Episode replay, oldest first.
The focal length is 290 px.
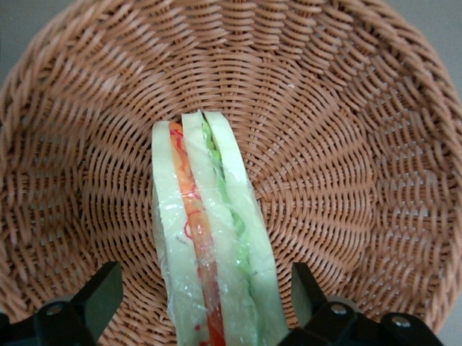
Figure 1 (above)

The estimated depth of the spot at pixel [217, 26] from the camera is 7.4 inches.
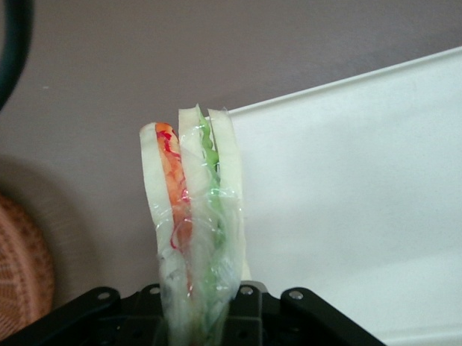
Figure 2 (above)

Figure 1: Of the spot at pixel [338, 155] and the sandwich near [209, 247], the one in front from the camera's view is the sandwich near [209, 247].
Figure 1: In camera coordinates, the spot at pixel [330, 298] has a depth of 8.1 inches.
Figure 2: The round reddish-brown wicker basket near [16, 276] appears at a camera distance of 11.1 inches.
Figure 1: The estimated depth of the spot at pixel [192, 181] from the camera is 6.0 inches.
